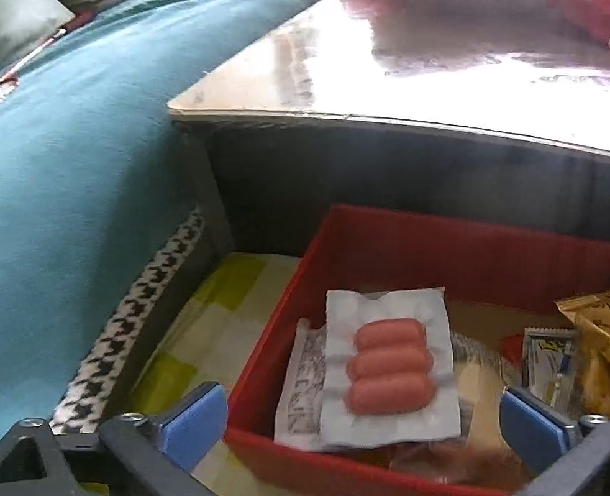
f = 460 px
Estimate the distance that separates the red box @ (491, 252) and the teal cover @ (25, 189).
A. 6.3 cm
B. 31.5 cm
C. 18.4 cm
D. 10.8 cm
B

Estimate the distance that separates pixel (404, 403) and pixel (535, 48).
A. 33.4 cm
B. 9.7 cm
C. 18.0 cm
A

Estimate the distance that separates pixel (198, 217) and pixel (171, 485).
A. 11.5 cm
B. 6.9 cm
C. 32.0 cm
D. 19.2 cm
C

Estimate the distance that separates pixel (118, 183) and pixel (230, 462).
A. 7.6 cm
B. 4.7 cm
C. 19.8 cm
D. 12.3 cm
C

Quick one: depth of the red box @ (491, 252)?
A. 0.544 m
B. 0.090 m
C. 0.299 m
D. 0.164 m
C

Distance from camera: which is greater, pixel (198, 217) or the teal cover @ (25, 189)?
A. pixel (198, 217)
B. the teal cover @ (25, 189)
A

